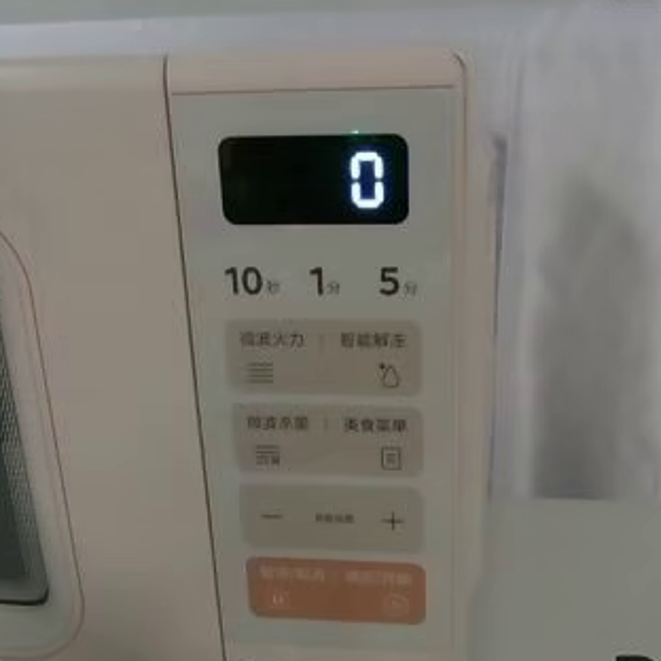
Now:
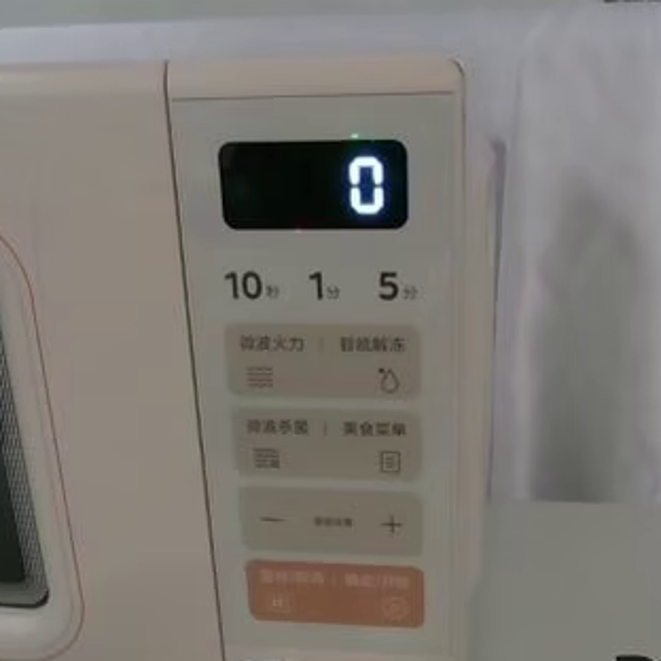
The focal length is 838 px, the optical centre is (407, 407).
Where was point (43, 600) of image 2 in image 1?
[43, 597]
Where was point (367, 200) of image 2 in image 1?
[368, 195]
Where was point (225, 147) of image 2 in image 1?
[225, 142]
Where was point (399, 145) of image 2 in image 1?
[400, 139]
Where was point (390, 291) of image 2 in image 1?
[391, 286]
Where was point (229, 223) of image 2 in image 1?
[230, 219]
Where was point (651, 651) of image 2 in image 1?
[651, 651]
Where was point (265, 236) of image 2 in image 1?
[266, 231]
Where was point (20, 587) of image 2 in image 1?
[19, 584]
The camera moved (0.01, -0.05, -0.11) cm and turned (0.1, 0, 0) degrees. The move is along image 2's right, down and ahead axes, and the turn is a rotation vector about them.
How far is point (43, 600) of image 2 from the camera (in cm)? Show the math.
Same point in image 1: (43, 597)
Lens distortion: small
Without the rotation = (43, 597) rotated by (-0.1, 0, 0) degrees = (43, 599)
Parallax in y = 599 − 600 = -1 px, too small to triangulate
Depth by eye ≈ 29.5 cm
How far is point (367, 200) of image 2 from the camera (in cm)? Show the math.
Same point in image 1: (368, 195)
Lens distortion: small
Without the rotation = (368, 195) rotated by (-0.1, 0, 0) degrees = (368, 197)
Parallax in y = 197 − 200 = -3 px, too small to triangulate
Depth by eye ≈ 23.0 cm
